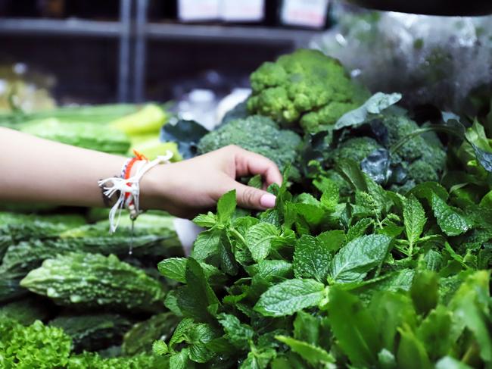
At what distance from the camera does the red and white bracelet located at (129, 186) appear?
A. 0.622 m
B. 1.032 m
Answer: B
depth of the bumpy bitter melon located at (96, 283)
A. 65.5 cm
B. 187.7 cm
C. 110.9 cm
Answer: C
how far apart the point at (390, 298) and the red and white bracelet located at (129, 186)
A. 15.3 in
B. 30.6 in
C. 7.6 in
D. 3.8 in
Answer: A
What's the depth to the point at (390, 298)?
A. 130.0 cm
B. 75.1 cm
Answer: B
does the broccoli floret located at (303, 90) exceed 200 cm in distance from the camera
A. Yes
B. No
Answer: B
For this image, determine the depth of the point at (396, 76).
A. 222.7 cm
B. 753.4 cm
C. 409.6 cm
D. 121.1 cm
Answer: D
